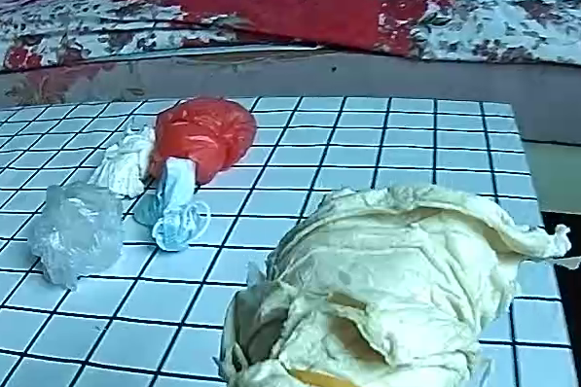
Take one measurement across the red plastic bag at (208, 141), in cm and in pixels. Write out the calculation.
Physical size ≈ 7.6 cm
Edges: (154, 135), (249, 146)
Apparent size = √((249 - 154)² + (146 - 135)²) = 96 px
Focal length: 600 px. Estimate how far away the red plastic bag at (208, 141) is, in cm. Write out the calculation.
Distance from the camera = focal length · physical size / apparent size = 600 · 7.6 / 96 = 47.5 cm
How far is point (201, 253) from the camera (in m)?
0.385
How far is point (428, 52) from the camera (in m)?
0.609
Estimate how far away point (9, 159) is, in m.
0.537
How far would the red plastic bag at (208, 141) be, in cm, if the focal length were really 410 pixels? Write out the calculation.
Distance from the camera = focal length · physical size / apparent size = 410 · 7.6 / 96 = 32.5 cm
